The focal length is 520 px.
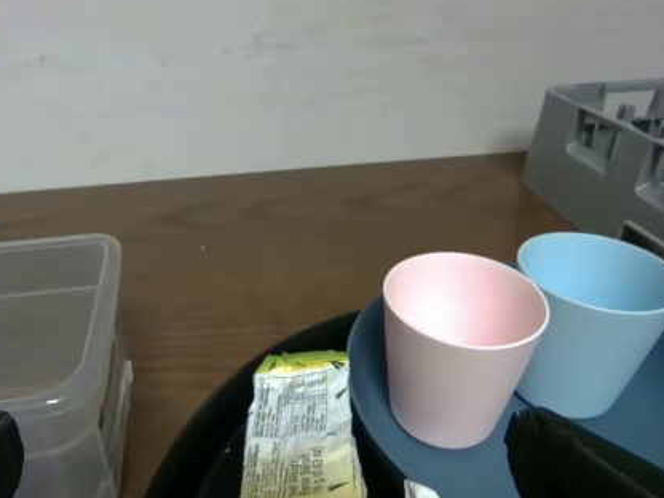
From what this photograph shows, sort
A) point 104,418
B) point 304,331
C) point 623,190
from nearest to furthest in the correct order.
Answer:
point 104,418, point 304,331, point 623,190

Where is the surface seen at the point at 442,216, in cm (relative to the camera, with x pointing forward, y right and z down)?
(52.7, 10.7, -3.2)

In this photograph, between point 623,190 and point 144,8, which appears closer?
point 623,190

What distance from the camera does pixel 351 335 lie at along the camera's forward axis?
0.286 metres

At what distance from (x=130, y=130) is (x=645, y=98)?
21.92 inches

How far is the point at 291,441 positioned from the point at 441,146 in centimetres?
48.2

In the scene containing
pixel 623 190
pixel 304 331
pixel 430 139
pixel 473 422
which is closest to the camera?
pixel 473 422

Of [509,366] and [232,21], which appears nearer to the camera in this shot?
[509,366]

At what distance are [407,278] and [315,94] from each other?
35.4 centimetres

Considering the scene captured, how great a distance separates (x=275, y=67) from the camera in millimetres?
554

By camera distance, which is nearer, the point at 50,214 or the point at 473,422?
the point at 473,422

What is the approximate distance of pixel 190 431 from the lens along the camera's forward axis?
26.7cm

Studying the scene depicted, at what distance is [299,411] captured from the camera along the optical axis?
0.250 metres

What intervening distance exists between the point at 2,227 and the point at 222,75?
27.7 centimetres

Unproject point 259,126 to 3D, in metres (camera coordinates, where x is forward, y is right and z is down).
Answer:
(0.580, -0.083, -0.137)

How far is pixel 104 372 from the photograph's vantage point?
0.212 metres

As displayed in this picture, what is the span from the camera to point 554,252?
31.6 cm

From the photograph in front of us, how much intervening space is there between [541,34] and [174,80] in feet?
1.333

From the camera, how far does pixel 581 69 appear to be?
0.635m

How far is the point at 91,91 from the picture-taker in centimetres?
52.1

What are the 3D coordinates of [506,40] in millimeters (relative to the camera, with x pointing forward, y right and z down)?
(599, 190, -230)

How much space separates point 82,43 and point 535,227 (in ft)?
1.572

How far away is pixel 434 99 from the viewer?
0.613 meters
